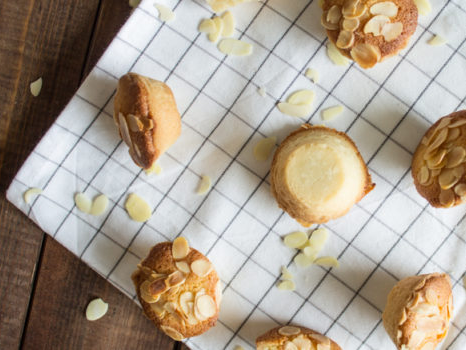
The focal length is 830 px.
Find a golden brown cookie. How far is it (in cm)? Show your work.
Position in the image: (178, 289)
Edge pixels: (157, 244), (199, 334)
Apparent size = sqrt((199 - 157)^2 + (334 - 244)^2) = 99 px
True size: about 6.1 cm
Depth = focal length * true size / apparent size = 830 * 6.1 / 99 = 51.1 cm
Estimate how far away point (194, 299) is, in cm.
50.7
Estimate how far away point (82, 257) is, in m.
0.53
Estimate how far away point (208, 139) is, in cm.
52.9
